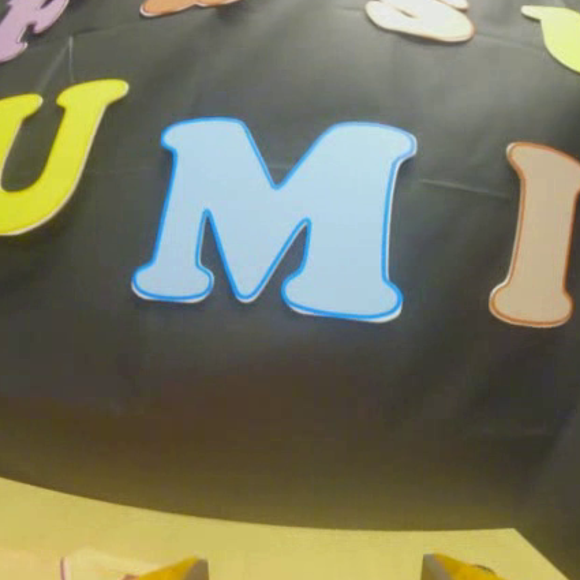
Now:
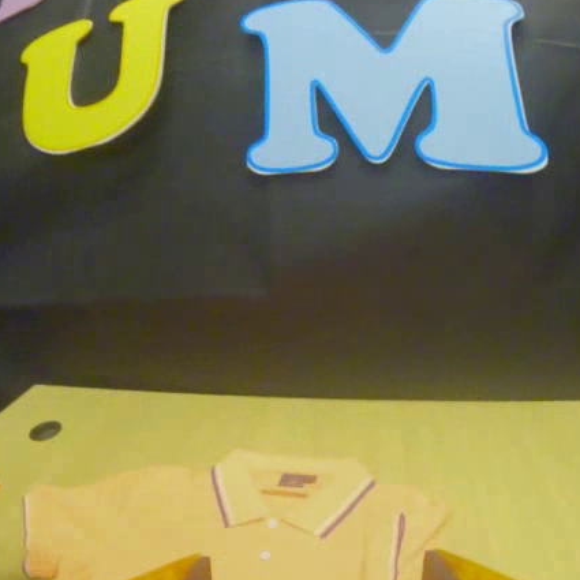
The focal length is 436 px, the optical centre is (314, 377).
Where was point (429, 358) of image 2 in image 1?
[273, 484]
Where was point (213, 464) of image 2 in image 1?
[63, 557]
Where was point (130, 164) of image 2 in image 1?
[36, 259]
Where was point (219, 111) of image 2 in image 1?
[122, 223]
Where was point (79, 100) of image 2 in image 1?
[7, 183]
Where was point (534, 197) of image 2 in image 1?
[387, 341]
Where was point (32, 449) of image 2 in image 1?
out of view
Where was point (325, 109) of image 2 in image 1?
[209, 241]
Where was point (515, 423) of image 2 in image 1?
[352, 549]
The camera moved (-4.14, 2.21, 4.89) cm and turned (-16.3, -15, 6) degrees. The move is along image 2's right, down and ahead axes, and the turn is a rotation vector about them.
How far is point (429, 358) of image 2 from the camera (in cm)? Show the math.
Same point in image 1: (273, 484)
Lens distortion: too large to triangulate
Depth ~ 57.5 cm
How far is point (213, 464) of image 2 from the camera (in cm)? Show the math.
Same point in image 1: (63, 557)
Lens distortion: too large to triangulate
Depth ~ 49.3 cm
